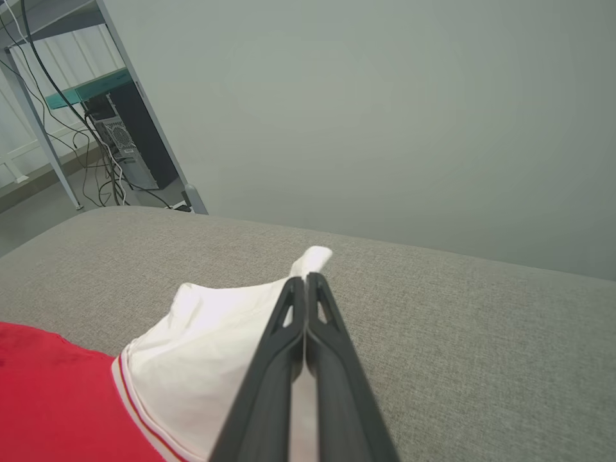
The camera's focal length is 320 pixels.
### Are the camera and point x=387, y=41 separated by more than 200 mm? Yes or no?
Yes

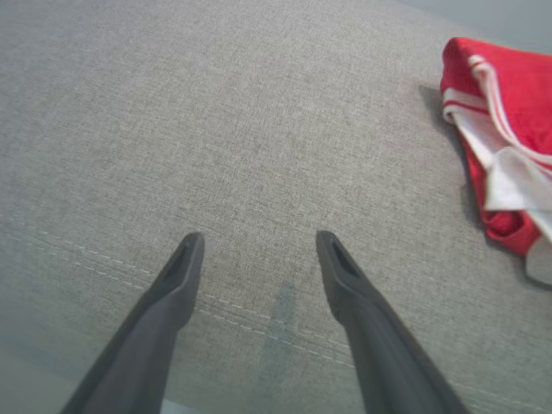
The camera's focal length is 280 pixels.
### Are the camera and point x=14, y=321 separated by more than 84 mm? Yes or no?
Yes

